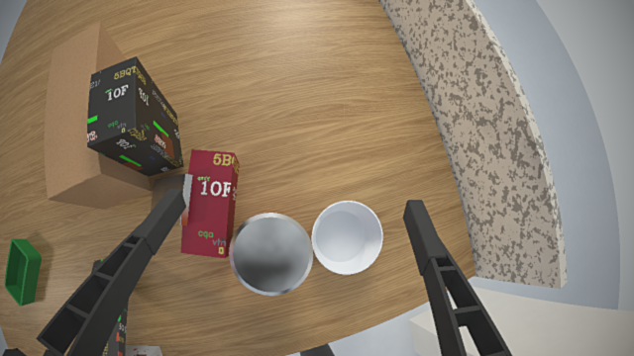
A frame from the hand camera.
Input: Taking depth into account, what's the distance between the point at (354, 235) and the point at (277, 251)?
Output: Around 15cm.
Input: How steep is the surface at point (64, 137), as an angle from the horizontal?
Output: Around 0°.
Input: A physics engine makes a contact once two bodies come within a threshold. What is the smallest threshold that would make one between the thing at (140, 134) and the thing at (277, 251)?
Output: Around 12cm.
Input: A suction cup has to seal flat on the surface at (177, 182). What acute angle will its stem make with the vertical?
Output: Around 43°.
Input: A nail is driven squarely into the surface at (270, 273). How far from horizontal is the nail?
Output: Around 90°.
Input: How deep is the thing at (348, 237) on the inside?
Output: Around 3cm.
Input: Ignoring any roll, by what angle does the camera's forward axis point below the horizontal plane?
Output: Around 75°.
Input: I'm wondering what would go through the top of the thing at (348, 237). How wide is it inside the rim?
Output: Around 9cm.
